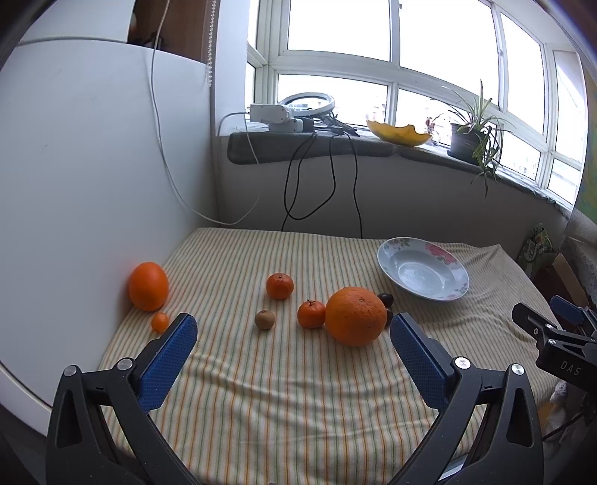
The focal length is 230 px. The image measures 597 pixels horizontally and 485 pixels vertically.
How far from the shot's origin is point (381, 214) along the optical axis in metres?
0.598

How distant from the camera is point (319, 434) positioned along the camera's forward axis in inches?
6.36

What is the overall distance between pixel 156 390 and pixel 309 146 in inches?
21.71

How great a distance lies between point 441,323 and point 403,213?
389 millimetres

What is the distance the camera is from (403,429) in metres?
0.157

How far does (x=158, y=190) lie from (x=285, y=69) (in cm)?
108.0

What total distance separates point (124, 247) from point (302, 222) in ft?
1.465

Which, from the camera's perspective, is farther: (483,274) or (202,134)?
(202,134)

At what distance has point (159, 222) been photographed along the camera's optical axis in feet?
1.179

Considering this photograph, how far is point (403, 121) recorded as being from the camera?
1097 mm

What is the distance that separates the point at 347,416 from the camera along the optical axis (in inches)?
7.07

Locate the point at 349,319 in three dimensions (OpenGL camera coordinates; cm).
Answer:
(5.9, -7.6, -23.4)

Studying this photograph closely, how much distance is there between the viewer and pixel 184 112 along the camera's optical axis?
1.216 feet

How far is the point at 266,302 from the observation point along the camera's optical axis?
1.044 ft

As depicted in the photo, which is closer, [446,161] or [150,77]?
[150,77]

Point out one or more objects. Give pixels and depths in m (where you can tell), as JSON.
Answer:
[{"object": "tiny orange fruit", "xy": [159, 322], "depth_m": 0.247}, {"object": "white panel", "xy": [75, 187]}, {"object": "oval orange", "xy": [148, 285], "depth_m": 0.268}, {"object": "small brown fruit", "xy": [265, 319], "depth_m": 0.269}]

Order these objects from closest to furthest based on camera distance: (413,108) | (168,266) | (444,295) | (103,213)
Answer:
(103,213)
(444,295)
(168,266)
(413,108)

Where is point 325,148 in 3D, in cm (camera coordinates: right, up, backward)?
(7.6, 24.1, -51.4)
